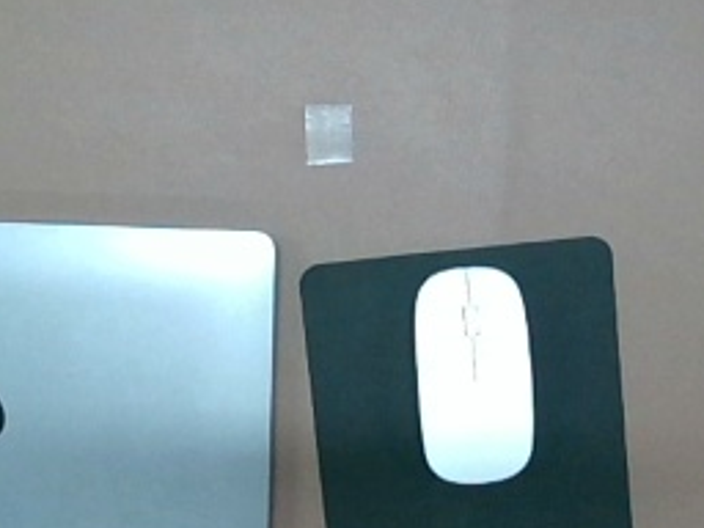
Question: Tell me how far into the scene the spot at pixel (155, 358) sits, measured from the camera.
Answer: 55.0 cm.

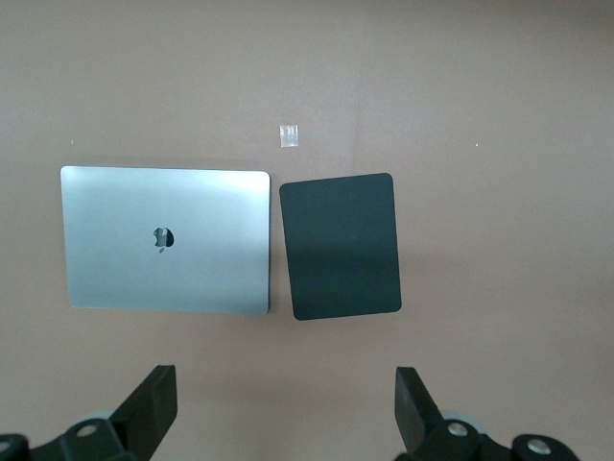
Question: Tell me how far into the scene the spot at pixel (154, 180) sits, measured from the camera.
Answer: 53.1 cm.

